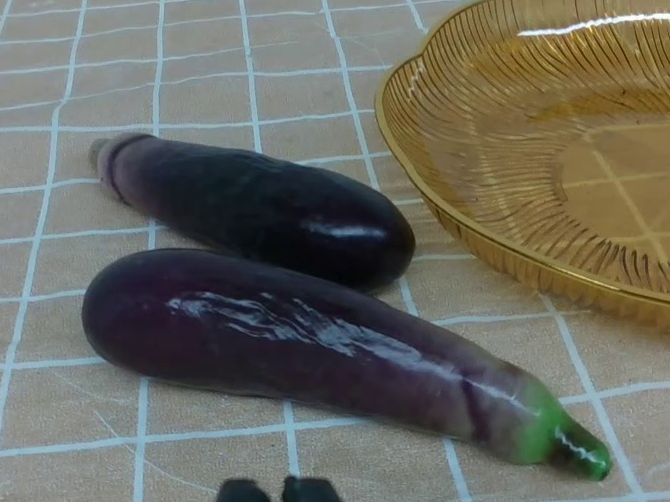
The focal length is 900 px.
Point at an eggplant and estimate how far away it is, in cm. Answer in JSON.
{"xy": [217, 322], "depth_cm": 27.7}
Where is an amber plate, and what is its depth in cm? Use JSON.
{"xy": [635, 117], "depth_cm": 41.4}
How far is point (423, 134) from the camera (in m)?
0.39
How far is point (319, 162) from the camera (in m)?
0.41
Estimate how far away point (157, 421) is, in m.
0.30
